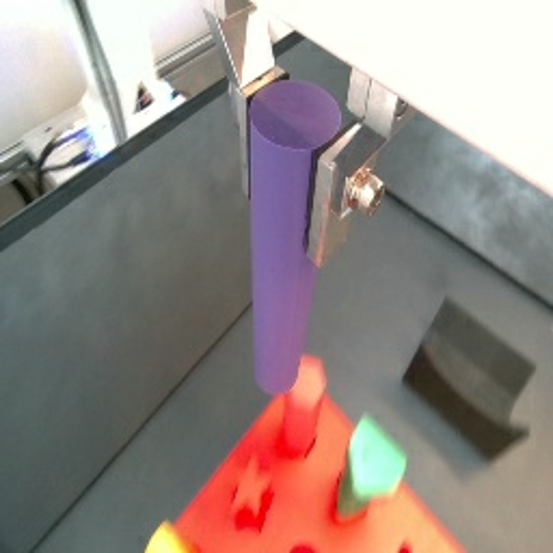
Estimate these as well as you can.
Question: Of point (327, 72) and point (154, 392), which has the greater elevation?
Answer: point (327, 72)

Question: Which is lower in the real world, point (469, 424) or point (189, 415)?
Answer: point (189, 415)

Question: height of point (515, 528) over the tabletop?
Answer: 0.0 centimetres

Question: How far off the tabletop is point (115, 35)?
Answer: 18.7 centimetres

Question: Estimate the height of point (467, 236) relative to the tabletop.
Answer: 1.7 centimetres

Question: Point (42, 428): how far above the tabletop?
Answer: 6.0 centimetres

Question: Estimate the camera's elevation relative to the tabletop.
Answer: 41.6 centimetres

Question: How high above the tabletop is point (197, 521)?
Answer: 5.0 centimetres

